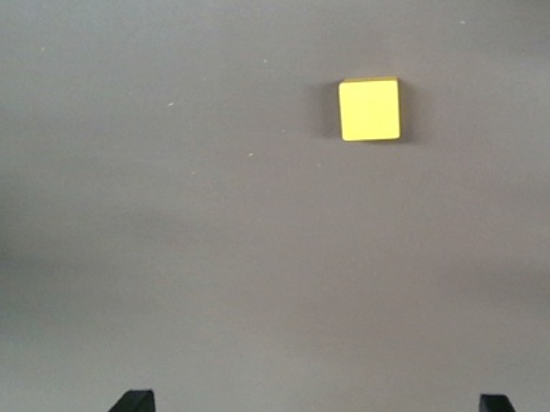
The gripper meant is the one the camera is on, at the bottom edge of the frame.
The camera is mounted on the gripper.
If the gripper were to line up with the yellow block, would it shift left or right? right
